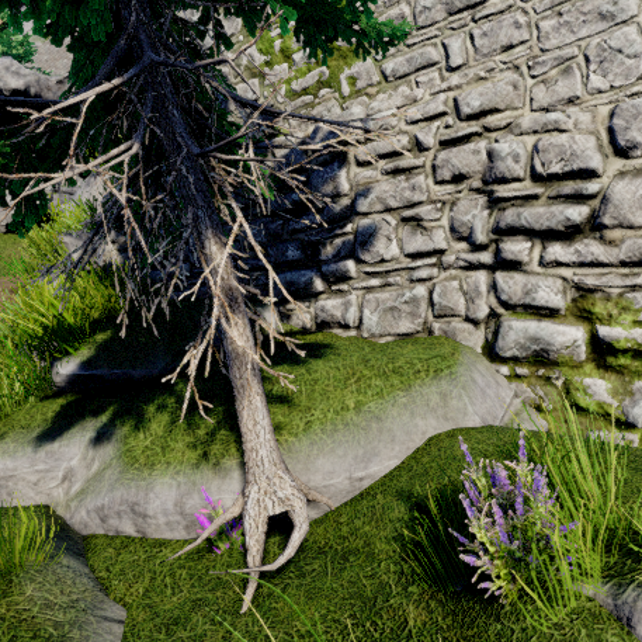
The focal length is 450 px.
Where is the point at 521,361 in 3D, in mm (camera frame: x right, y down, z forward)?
(2215, 449, 4845)

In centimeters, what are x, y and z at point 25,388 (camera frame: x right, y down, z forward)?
(-337, 78, 530)

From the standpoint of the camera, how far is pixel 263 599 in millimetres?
3119

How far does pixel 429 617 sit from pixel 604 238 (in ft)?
12.6

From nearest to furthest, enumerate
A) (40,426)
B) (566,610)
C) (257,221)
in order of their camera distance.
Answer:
(566,610) → (40,426) → (257,221)

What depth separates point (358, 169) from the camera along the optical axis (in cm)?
590

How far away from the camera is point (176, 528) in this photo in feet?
13.3

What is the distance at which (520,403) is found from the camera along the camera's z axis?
190 inches

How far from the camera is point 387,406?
4.26m

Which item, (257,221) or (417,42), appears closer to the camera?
(417,42)

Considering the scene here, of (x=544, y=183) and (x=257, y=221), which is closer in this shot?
(x=544, y=183)

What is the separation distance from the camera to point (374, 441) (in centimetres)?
411

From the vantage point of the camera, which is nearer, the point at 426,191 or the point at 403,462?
the point at 403,462

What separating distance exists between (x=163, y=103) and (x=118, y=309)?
4055mm

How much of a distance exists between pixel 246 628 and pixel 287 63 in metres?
6.91

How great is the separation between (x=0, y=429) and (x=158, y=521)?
222 centimetres

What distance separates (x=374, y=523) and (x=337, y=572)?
1.57ft

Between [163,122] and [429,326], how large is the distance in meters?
3.68

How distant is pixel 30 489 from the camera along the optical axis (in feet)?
15.5

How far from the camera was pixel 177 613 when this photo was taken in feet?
10.6

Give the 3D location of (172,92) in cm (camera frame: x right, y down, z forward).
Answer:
(-105, -163, 326)

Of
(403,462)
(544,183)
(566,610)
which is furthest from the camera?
(544,183)

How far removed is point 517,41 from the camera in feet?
16.4
